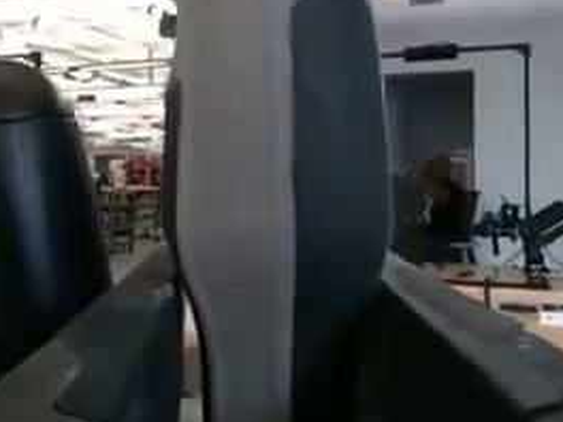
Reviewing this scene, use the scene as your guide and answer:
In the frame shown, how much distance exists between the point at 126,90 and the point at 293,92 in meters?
4.991

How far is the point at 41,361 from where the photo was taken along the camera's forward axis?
2.69 inches

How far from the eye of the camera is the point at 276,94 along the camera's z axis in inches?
3.34

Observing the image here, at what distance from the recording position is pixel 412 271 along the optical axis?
9.8cm

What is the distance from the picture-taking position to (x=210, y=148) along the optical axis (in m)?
0.087

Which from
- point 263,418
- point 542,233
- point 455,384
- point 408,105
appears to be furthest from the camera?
point 408,105

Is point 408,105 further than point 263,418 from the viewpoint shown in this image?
Yes

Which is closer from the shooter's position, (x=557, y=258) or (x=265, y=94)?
(x=265, y=94)

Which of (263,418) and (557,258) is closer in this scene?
(263,418)

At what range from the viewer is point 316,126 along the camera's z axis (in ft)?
0.288

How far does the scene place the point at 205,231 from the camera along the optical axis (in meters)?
0.088

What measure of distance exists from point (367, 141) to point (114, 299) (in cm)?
3.8

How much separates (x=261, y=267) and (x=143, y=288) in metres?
0.015

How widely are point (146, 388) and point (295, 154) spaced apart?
0.033 m

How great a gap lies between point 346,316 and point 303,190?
18mm

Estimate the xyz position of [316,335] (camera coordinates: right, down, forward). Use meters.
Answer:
(0.004, 0.016, 0.094)

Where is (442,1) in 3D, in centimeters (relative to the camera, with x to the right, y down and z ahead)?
(116.9, -155.2, 519.3)

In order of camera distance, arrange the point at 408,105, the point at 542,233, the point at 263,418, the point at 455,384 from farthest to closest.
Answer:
the point at 408,105
the point at 542,233
the point at 263,418
the point at 455,384

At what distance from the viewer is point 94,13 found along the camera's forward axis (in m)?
4.726

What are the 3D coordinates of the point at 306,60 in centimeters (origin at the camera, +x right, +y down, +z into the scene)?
(0.3, -1.9, 8.6)

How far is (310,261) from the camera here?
0.091 meters

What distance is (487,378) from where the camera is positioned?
7.1cm
